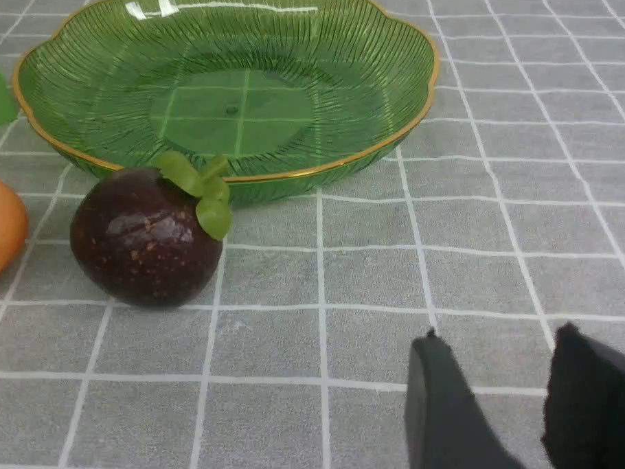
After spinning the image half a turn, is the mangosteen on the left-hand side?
no
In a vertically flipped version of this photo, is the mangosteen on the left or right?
left
